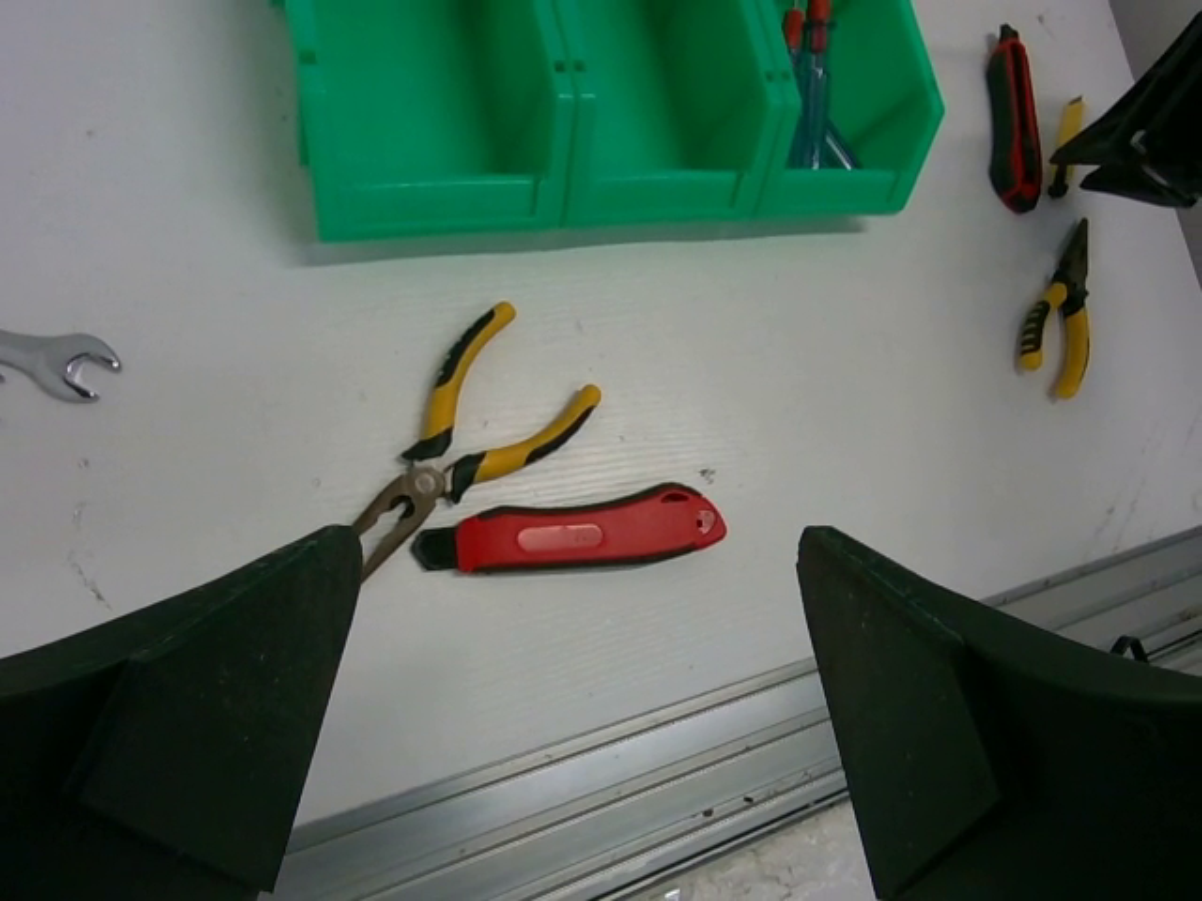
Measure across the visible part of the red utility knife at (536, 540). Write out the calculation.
Real size ≈ 15.5 cm
Endpoints: (418, 557), (719, 514)
Size in pixels = sqrt((719 - 418)^2 + (557 - 514)^2) = 304 px
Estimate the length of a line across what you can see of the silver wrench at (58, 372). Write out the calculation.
Real size ≈ 2.6 cm
Endpoints: (58, 396), (60, 336)
Size in pixels = sqrt((60 - 58)^2 + (396 - 336)^2) = 60 px
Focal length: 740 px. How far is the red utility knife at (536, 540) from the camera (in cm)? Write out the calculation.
Depth = focal length * real size / size in pixels = 740 * 15.5 / 304 = 37.7 cm
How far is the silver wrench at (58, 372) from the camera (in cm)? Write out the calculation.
Depth = focal length * real size / size in pixels = 740 * 2.6 / 60 = 32.1 cm
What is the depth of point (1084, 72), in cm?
62.8
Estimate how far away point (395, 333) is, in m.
0.363
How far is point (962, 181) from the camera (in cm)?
54.3
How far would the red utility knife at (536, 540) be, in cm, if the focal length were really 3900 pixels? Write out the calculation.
Depth = focal length * real size / size in pixels = 3900 * 15.5 / 304 = 198.8 cm
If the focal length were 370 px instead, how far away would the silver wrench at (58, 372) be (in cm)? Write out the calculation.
Depth = focal length * real size / size in pixels = 370 * 2.6 / 60 = 16.0 cm
